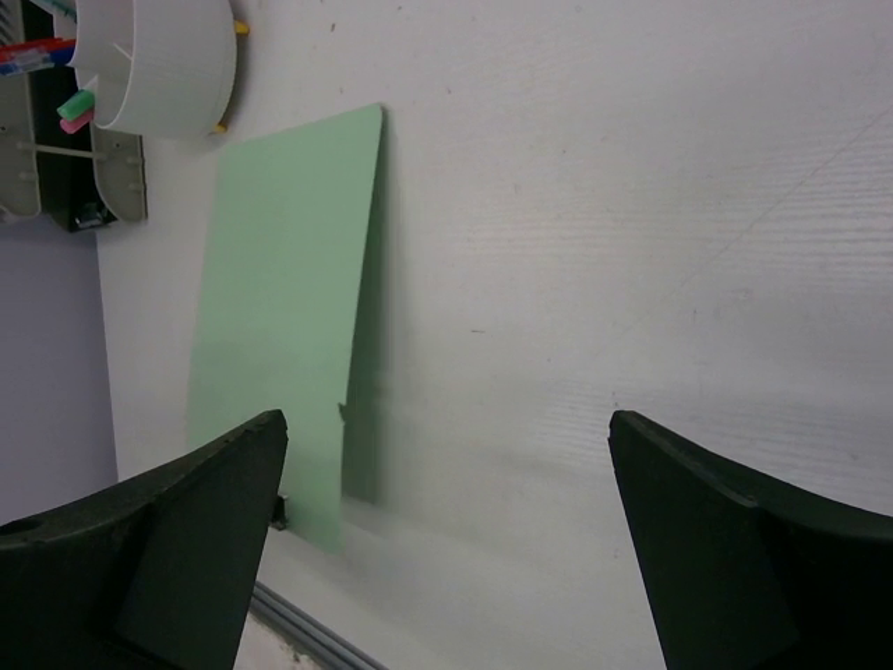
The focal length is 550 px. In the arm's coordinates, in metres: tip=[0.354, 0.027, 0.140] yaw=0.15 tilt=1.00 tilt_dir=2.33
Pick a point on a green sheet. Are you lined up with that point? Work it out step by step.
Green sheet: pixel (311, 184)
Where the gripper would land, going straight down: (660, 366)
Error right in the picture ≈ -0.261 m
Error up in the picture ≈ 0.120 m
Picture right, in the arm's axes = (cos(yaw), sin(yaw)) = (cos(0.15), sin(0.15)) = (0.989, 0.149)
Picture up, in the arm's axes = (-sin(yaw), cos(yaw)) = (-0.149, 0.989)
Move = error right × picture right + error up × picture up = -0.261 × (0.989, 0.149) + 0.120 × (-0.149, 0.989) = (-0.276, 0.080) m
Target = tip + move = (0.354, 0.027) + (-0.276, 0.080) = (0.078, 0.107) m
Distance to move = √((-0.276)² + 0.080²) = 0.287 m
Lined up (within 0.02 m)? 0.287 ≥ 0.02, so no
